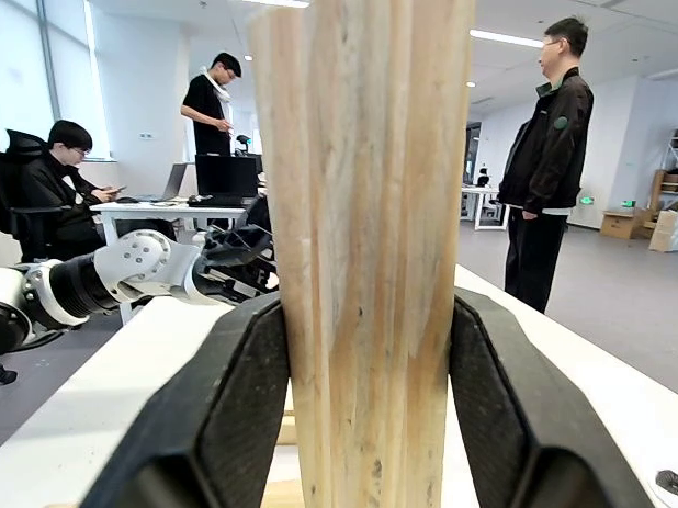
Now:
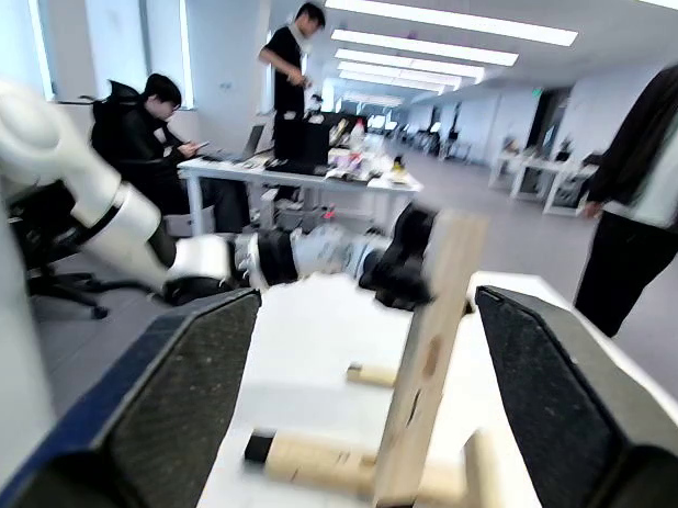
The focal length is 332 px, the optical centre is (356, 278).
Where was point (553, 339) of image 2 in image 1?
on the gripper
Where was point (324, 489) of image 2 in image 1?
hidden
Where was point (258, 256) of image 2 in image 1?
moved
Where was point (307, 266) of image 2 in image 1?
moved
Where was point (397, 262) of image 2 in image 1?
moved
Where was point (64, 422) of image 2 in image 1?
on the gripper
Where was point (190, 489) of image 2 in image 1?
on the gripper
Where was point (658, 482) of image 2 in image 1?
on the gripper
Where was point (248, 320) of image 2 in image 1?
on the gripper
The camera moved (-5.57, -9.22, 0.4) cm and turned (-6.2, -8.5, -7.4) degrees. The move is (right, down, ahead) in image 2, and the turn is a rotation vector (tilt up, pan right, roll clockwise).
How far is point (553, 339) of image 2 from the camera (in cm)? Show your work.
In image 1: it moves with the camera, so can't triangulate
Estimated depth ~ 6.5 cm
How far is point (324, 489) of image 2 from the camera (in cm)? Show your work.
In image 1: hidden, so can't triangulate
Estimated depth ~ 32.4 cm
